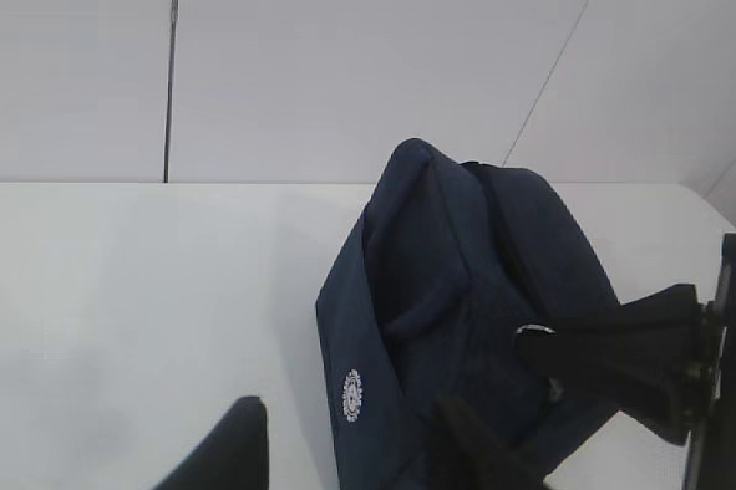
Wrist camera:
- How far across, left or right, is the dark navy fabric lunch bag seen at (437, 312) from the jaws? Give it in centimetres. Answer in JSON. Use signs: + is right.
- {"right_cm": 5.0}
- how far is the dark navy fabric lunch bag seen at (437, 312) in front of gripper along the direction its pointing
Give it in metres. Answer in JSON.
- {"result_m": 0.197}
